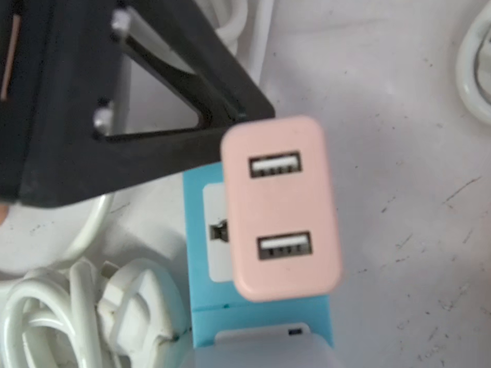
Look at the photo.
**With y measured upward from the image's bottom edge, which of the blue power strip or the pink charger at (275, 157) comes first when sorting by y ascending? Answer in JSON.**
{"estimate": "the blue power strip"}

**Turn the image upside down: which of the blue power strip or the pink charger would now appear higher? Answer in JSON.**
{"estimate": "the blue power strip"}

